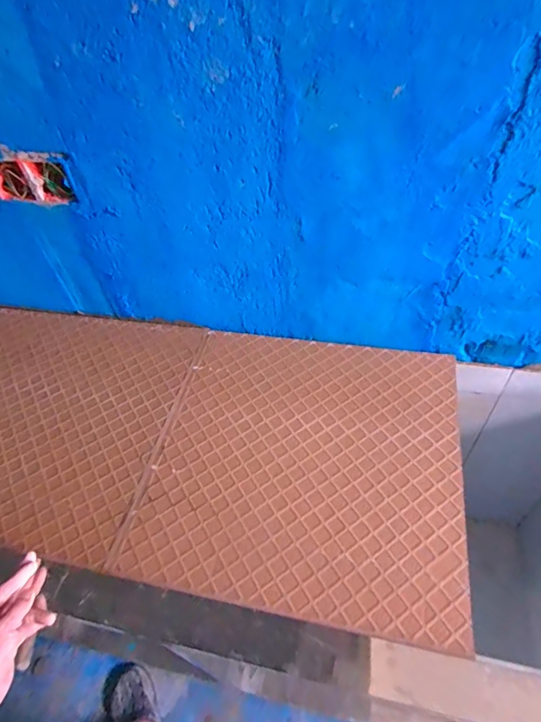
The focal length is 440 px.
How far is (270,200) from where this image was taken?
69.4 centimetres

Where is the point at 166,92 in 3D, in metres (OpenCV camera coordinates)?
(-0.143, -0.370, 0.605)

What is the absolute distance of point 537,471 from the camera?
103.8cm

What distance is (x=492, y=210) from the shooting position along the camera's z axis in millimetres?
630

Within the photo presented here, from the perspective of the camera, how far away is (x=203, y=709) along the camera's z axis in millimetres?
1196

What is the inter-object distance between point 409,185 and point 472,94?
129mm

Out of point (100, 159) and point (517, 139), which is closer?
point (517, 139)

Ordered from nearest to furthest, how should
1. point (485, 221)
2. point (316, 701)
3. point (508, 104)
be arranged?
1. point (508, 104)
2. point (485, 221)
3. point (316, 701)

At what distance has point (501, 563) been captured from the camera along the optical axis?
44.21 inches

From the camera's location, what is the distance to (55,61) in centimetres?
61.2

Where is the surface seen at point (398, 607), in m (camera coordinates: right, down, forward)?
(0.168, 0.323, 0.577)

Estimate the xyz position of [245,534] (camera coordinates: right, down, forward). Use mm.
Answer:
(-38, 260, 659)

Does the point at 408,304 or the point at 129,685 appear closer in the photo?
the point at 408,304

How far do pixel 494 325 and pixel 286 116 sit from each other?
19.60 inches

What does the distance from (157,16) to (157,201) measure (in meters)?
0.258

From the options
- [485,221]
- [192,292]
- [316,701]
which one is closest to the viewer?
[485,221]

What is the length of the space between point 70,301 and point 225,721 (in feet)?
3.791

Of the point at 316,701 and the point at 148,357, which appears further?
the point at 316,701

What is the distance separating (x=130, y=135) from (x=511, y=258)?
60.7 cm

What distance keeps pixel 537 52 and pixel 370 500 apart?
0.604 meters

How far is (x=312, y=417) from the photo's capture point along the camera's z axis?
30.81 inches

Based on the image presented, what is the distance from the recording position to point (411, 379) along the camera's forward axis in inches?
32.12

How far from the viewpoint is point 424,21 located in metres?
0.489
